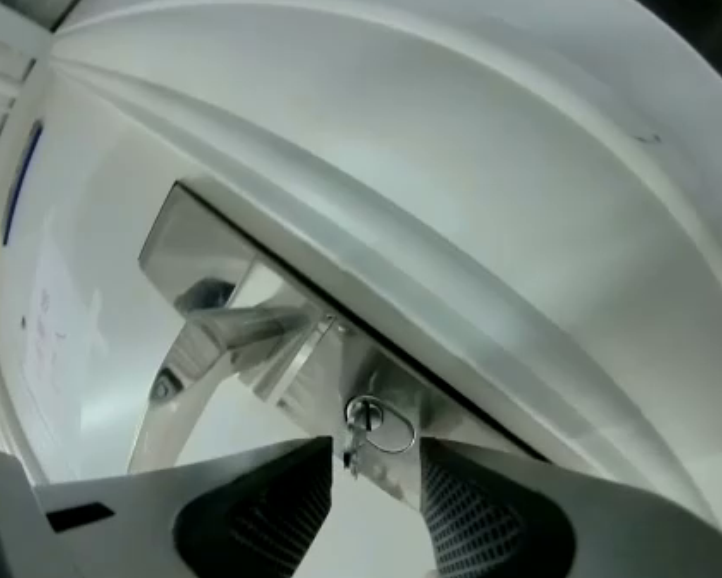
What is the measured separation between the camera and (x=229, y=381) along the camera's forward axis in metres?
0.146

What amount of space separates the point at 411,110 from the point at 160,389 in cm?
13.6

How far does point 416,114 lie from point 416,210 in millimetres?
37

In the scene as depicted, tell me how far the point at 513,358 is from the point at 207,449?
0.662ft

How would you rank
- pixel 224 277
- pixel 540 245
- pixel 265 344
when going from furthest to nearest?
1. pixel 224 277
2. pixel 265 344
3. pixel 540 245

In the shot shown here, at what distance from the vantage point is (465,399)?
4.52 inches

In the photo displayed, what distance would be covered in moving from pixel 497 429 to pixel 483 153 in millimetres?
123

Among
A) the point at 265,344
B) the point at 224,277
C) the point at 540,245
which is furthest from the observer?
the point at 224,277

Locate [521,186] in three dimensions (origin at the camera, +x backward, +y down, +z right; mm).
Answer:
(-80, -37, 55)

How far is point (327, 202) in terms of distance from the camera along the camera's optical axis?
103 millimetres

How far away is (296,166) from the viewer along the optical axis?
105mm

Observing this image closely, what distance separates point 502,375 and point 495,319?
0.023 meters

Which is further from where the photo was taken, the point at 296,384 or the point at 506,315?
the point at 296,384

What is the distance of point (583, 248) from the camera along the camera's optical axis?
7.5 centimetres

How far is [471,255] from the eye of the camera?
90 mm

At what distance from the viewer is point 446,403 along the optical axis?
11.2 centimetres

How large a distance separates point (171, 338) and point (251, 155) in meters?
0.134

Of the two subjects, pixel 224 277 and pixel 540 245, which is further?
pixel 224 277

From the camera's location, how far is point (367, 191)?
98mm

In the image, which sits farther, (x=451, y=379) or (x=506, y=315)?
(x=451, y=379)

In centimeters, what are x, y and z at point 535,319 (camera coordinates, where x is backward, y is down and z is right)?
(-8.6, 1.0, 6.5)

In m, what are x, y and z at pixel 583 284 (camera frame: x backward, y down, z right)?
(-0.076, -0.003, 0.080)

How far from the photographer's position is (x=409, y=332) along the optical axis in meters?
0.123
